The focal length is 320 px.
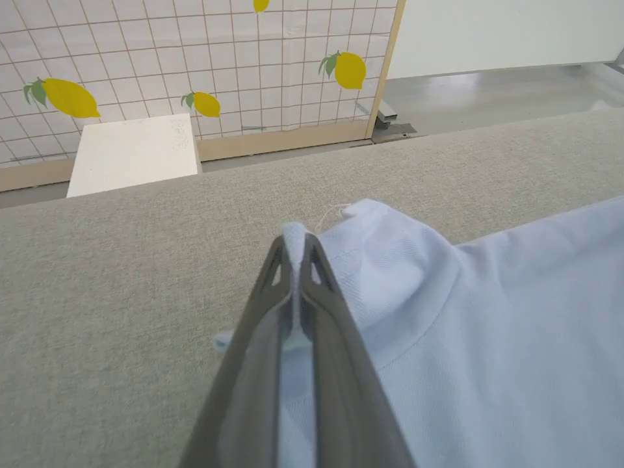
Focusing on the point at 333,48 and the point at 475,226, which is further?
the point at 333,48

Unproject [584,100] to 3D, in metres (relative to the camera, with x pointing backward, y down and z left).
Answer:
(-1.195, -0.495, -1.006)

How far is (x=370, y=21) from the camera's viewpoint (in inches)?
25.76

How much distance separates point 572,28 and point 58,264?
5.002 feet

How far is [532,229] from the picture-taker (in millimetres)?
209

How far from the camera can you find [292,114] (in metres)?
0.765

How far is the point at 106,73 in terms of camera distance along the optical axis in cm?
55.5

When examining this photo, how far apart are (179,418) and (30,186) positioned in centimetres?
83.5

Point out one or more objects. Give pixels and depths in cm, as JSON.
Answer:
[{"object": "lemon-patterned tiled panel", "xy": [130, 59], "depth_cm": 55.1}, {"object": "white box", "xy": [132, 153], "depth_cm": 57.9}, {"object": "cloth", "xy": [519, 325], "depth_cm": 17.5}, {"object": "wheeled white board", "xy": [519, 33], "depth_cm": 100.9}]

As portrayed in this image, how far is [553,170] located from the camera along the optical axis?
28.3cm

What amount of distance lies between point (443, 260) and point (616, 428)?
107 mm

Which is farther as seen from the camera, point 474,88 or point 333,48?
point 474,88

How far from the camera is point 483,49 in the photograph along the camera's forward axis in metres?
1.012

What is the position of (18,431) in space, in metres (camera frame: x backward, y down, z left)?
(-0.125, 0.088, 0.129)

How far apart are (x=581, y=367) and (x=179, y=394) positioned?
0.647 ft

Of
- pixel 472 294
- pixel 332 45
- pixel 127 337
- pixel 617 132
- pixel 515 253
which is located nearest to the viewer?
pixel 127 337

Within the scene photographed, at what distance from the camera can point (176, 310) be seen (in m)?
0.168

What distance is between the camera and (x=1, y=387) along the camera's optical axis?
0.442 ft
